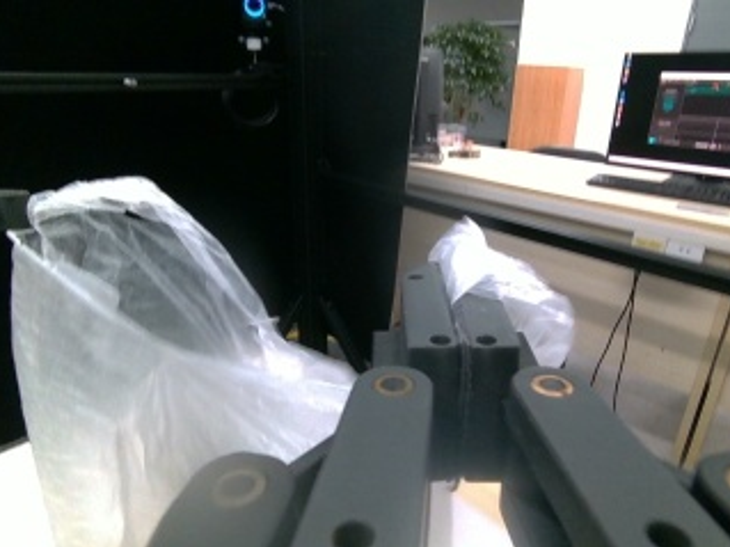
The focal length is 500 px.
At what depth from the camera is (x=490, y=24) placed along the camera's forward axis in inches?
195.19

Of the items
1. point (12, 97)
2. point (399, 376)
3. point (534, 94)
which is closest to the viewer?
point (399, 376)

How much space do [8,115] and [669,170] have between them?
181.1 centimetres

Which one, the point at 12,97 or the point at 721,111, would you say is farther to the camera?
the point at 721,111

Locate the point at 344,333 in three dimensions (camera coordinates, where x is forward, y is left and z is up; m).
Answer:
(1.679, 0.066, -0.200)

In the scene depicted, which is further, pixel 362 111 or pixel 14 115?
pixel 362 111

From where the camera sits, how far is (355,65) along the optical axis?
56.17 inches

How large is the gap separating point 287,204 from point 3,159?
2.542 feet

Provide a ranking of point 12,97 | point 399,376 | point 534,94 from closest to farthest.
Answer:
point 399,376 < point 12,97 < point 534,94

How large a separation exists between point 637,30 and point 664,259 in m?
4.10

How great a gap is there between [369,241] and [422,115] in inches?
40.04

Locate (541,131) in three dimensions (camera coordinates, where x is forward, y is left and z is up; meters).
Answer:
(4.580, -1.663, 1.337)

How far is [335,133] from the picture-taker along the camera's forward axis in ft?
5.04

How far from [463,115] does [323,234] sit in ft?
13.23

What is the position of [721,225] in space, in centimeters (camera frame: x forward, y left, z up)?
(117.2, -88.7, 11.9)

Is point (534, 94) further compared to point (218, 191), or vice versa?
point (534, 94)

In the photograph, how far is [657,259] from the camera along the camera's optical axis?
94.1cm

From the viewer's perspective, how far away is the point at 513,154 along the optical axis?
6.806ft

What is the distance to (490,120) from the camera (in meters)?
5.24

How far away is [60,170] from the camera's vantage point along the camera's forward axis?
3.989ft

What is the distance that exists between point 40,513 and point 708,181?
6.034 feet

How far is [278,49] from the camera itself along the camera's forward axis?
152.3 cm

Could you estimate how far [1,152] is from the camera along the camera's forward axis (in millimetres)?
1126
